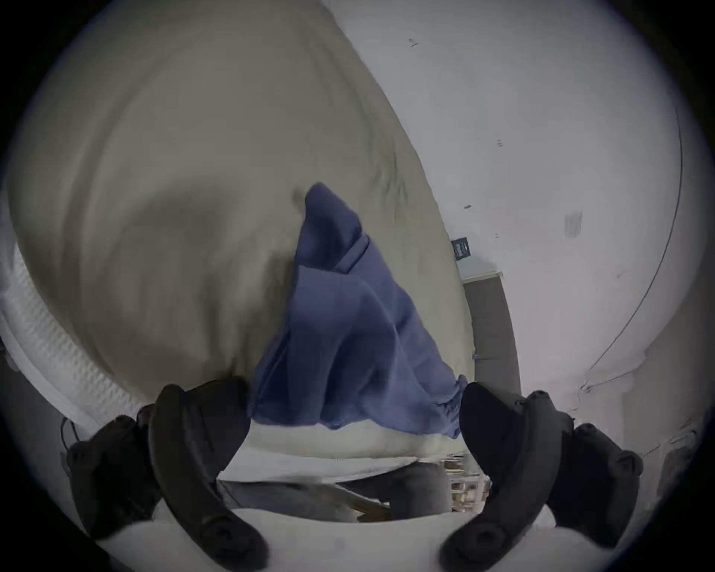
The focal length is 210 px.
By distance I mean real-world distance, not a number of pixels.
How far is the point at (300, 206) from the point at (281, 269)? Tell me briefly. Somewhere around 5.4 centimeters.
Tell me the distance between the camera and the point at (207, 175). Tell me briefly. About 8.5 centimeters from the camera.
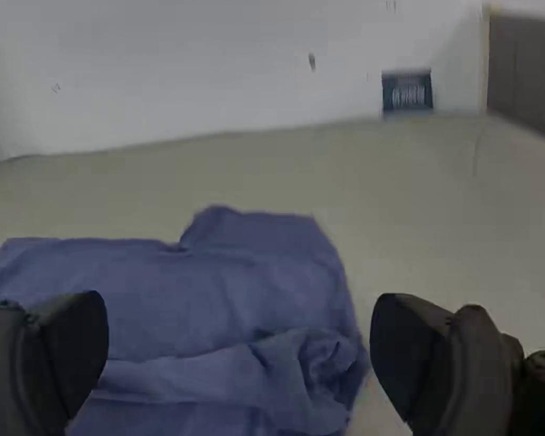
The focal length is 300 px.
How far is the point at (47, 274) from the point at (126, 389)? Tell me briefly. Somewhere around 29.8 centimeters.
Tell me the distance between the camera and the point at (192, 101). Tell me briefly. About 92.6 centimeters from the camera.
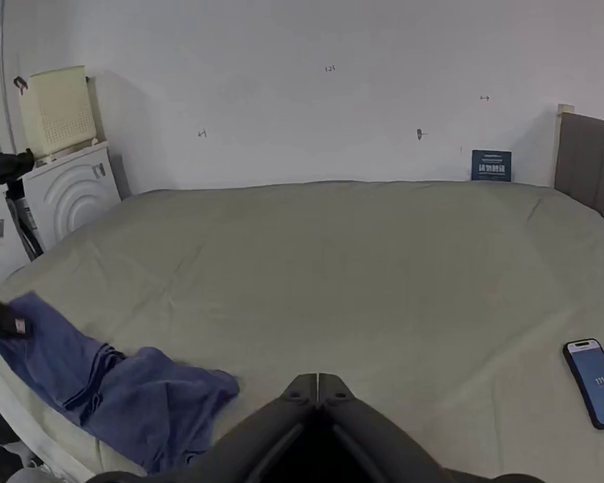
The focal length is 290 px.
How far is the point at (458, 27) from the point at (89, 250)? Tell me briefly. Somewhere around 158.2 centimeters.
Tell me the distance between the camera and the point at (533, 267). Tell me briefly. About 47.6 centimeters from the camera.
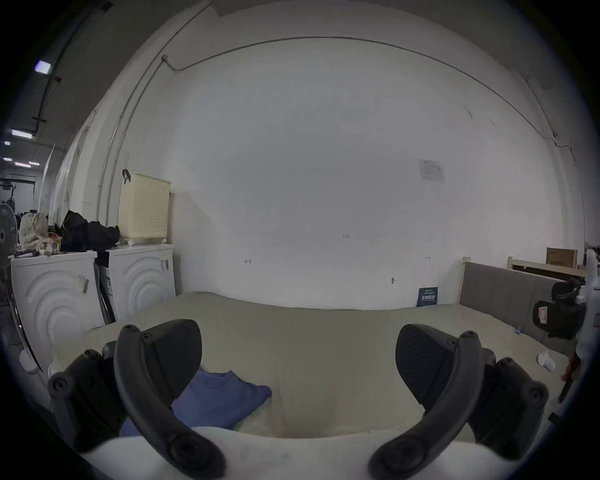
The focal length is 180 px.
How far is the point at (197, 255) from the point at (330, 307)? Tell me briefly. Somewhere around 106.6 centimeters.
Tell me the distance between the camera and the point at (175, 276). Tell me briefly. About 126.4 centimeters from the camera.
